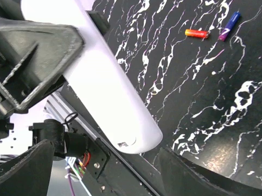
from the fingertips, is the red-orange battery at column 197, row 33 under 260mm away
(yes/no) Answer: no
